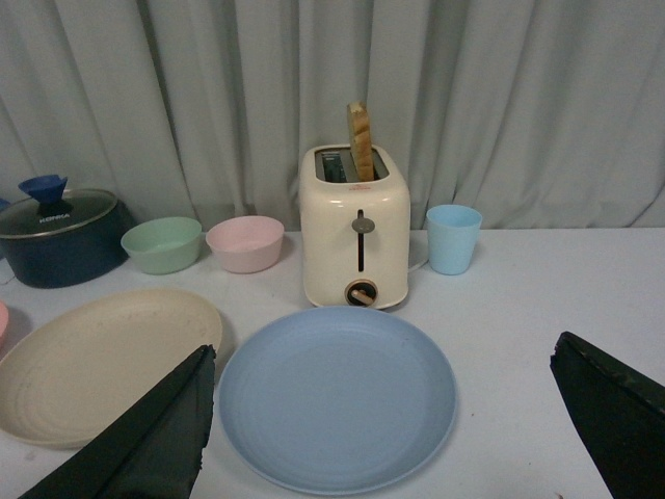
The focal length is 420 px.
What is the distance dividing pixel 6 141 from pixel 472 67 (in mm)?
706

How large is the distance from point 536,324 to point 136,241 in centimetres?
58.5

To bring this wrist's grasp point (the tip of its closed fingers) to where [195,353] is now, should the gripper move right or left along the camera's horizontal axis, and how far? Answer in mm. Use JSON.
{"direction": "left", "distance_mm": 39}

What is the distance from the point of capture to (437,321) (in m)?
0.51

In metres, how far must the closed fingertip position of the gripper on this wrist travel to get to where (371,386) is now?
0.34

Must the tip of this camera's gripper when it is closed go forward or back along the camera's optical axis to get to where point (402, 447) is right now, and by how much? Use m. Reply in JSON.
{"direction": "forward", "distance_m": 0.256}

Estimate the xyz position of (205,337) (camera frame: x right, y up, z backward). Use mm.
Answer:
(-149, -96, -481)

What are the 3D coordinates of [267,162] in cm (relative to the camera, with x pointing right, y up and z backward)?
(-10.2, 14.3, -64.5)

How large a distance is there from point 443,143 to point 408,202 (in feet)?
0.63

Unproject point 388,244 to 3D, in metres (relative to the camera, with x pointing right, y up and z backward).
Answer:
(0.063, 0.011, -0.475)

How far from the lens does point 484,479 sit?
1.110 feet

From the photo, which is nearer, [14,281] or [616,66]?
[616,66]

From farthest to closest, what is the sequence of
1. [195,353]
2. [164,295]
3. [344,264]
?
[164,295] → [344,264] → [195,353]

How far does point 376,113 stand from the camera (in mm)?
590

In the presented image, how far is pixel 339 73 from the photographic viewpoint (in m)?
0.58

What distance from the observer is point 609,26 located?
0.53 m

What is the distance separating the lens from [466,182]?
0.65m

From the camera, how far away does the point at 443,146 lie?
622 mm

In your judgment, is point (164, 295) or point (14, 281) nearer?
point (164, 295)

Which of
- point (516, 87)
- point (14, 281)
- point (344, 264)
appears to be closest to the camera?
point (344, 264)

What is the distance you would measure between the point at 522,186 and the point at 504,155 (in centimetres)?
6.7

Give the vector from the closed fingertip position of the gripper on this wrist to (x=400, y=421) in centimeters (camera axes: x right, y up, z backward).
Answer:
(5.4, -13.1, -28.0)

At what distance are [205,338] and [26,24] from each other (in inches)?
18.89

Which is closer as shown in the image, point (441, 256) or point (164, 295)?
point (164, 295)

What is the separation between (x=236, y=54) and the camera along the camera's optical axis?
0.57 m

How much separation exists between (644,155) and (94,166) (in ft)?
2.83

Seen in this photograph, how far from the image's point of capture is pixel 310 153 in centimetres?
60.3
